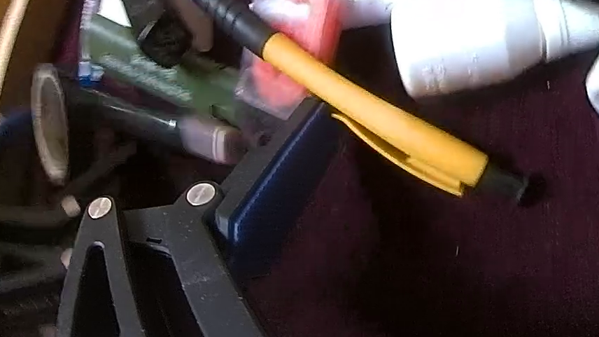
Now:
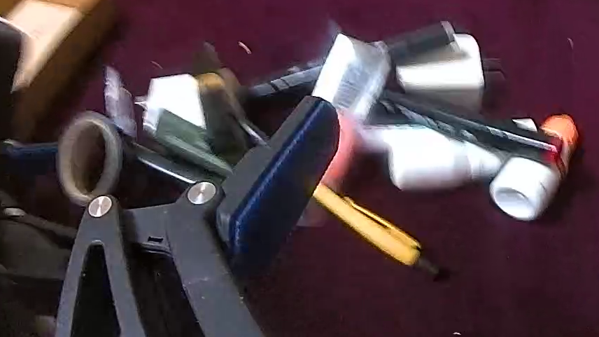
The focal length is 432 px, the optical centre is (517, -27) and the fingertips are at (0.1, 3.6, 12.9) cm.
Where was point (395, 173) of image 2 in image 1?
[401, 68]
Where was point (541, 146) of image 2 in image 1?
out of view
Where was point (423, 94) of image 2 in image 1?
out of view
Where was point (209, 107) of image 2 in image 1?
[133, 5]
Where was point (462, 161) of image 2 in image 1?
[528, 30]
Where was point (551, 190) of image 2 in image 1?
out of view
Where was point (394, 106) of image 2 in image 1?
out of view
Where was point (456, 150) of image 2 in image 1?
[516, 9]
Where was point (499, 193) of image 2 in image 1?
out of view
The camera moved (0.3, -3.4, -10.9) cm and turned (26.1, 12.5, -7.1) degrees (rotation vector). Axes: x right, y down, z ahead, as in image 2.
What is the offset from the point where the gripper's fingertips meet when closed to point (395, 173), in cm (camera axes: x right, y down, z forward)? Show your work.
Same point in image 1: (401, 68)
Lens distortion: large, but it has little effect on this depth
Without the rotation = (401, 68) rotated by (-26.1, -12.5, 7.1) degrees = (213, 313)
Disparity in x = 213 - 395 = -182 px
Pixels from centre = 213 - 517 = -304 px
Depth = (focal length * move right - pixels from centre * move ahead) / disparity = (432 * 0.3 - (-304) * (-10.9)) / (-182) = (129.6 - 3313.6) / (-182) = -3184 / (-182) = 17.5 cm
Right of the camera ~ -5.5 cm
Down from the camera ~ 9.0 cm
Offset = (right, down, depth) - fingertips = (-5.5, 9.0, 17.5) - (0.1, 3.6, 12.9) = (-5.6, 5.4, 4.6) cm
Would the fingertips close on that exact spot? no
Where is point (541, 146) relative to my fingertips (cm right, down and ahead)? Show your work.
Same point in image 1: out of view, so can't triangulate
Depth ~ 18.9 cm
Right of the camera ~ 1.2 cm
Down from the camera ~ 8.0 cm
Offset = (right, down, depth) - fingertips = (1.2, 8.0, 18.9) - (0.1, 3.6, 12.9) = (1.1, 4.4, 6.0) cm
Would the fingertips close on that exact spot? no
